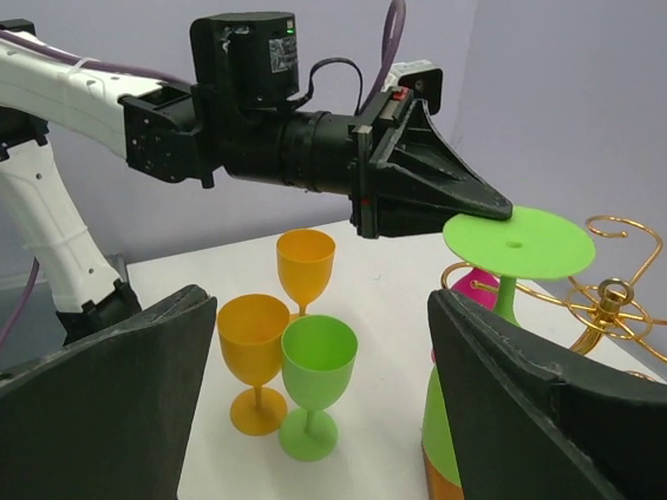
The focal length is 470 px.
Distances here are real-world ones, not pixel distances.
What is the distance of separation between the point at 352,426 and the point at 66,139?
61.5cm

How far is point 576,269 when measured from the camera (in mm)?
214

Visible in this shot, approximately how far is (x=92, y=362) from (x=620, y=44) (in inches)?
33.00

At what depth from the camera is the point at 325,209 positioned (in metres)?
1.042

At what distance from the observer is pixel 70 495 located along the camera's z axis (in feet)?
0.233

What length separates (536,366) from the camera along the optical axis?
3.19 inches

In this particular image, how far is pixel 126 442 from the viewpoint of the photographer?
0.086m

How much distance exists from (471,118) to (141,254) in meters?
0.750

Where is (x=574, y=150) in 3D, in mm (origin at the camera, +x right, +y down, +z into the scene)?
(421, -175, 804)

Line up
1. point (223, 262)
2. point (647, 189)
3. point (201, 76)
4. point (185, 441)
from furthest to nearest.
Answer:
point (223, 262)
point (647, 189)
point (201, 76)
point (185, 441)

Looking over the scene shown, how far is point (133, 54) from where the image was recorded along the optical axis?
2.273 feet

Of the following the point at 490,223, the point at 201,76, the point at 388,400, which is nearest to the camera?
the point at 490,223

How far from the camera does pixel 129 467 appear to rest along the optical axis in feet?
0.287

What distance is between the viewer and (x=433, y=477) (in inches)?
21.06

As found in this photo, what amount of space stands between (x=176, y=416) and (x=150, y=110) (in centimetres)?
27.7

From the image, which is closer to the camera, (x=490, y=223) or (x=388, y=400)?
(x=490, y=223)

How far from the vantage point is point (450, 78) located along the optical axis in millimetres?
979

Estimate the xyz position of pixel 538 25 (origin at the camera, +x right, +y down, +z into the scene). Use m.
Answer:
(0.362, -0.397, 0.801)

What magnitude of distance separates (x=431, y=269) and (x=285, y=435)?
0.451 meters

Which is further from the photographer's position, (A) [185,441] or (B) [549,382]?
(A) [185,441]

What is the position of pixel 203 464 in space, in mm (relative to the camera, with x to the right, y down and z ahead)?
(-153, 253, 550)

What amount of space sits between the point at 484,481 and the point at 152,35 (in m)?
0.764

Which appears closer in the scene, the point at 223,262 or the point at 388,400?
the point at 388,400
